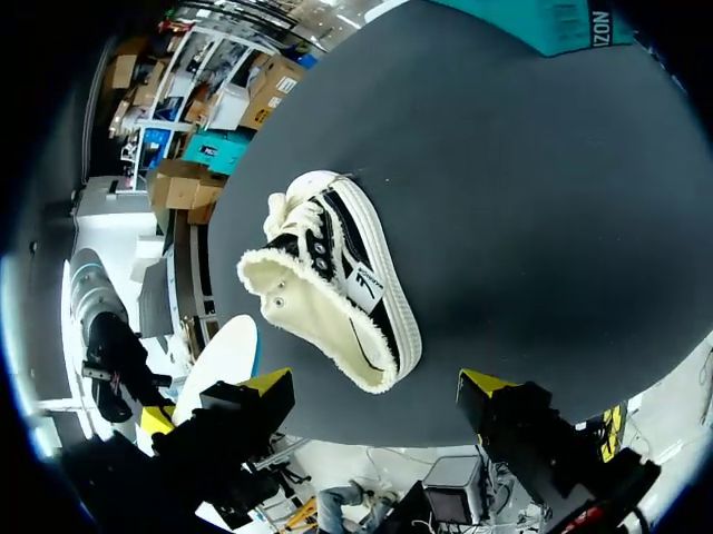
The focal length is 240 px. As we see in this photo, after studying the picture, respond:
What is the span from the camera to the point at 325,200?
0.224 meters

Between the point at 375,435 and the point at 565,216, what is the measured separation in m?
0.330

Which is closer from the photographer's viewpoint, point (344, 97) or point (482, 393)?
point (482, 393)

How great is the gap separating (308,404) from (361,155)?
1.275ft

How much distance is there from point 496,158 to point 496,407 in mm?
200

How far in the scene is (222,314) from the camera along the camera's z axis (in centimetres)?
58.9

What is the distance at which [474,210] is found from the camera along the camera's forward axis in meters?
0.188

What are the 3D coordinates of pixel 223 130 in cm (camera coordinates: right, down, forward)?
(-99.9, -102.7, 108.9)

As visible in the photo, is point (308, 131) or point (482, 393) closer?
point (482, 393)

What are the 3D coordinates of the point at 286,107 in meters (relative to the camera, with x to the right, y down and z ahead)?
(-0.182, -0.376, 0.372)

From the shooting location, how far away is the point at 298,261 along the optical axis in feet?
0.531

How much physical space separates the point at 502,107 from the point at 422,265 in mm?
188

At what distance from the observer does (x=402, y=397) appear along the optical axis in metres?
0.241

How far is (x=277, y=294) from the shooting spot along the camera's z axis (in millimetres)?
217

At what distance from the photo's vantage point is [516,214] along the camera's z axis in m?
0.165

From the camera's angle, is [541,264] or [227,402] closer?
[227,402]

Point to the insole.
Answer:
(221, 354)

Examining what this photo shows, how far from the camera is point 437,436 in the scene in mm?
216
